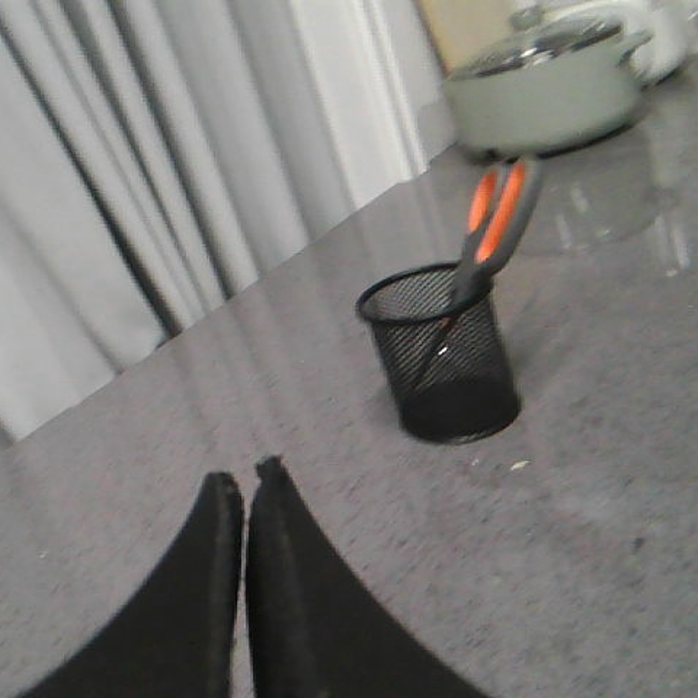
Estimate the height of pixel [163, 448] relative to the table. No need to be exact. Roughly 0 inches.
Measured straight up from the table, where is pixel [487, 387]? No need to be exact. Roughly 1 inch.
